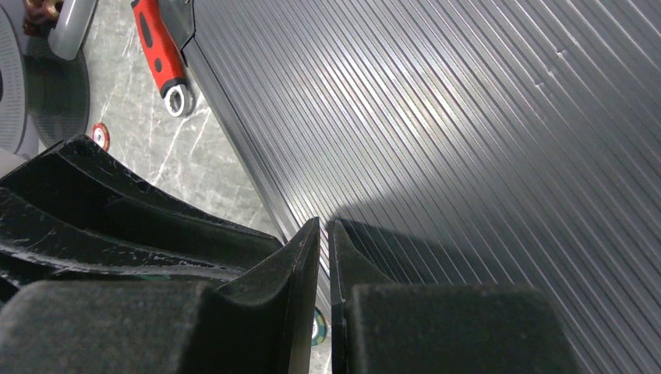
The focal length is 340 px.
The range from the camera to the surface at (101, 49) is 16.3 inches.
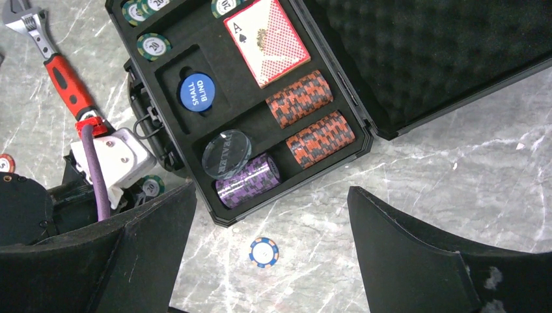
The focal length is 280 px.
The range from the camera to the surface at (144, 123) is 15.1 inches.
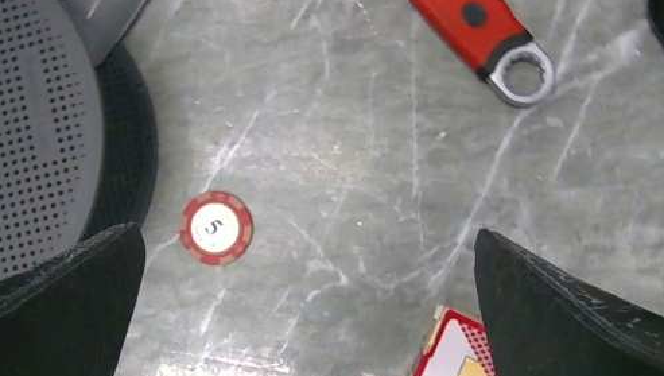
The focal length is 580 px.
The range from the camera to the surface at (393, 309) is 12.2 inches.
